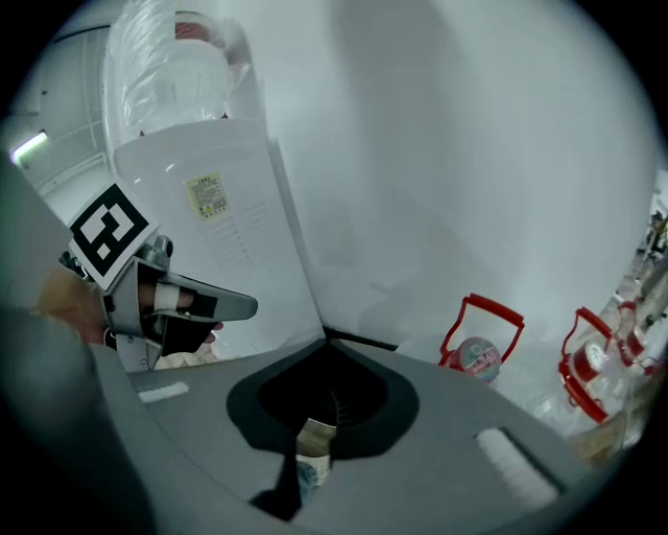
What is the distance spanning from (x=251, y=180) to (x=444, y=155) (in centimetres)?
34.7

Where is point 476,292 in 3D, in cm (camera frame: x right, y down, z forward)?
(32.8, 5.7, 29.4)

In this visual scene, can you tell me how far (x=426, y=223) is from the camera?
27.0 centimetres

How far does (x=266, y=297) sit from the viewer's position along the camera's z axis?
13.85 inches

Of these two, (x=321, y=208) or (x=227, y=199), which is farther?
(x=321, y=208)

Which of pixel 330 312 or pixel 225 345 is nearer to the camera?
pixel 225 345

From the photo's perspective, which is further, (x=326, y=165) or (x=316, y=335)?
(x=316, y=335)

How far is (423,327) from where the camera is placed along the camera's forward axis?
43.1cm

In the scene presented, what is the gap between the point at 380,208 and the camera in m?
0.29

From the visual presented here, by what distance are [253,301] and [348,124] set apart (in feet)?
1.04

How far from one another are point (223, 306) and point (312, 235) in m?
0.30

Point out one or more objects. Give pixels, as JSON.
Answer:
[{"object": "water bottle", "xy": [176, 63]}]

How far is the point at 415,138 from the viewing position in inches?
7.70

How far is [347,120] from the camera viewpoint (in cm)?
21.8

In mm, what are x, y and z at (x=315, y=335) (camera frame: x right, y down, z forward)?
(-77, 261, 570)

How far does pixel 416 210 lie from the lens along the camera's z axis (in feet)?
0.87

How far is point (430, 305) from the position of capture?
37.5 cm

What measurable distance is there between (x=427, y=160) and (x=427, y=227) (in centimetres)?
12.1
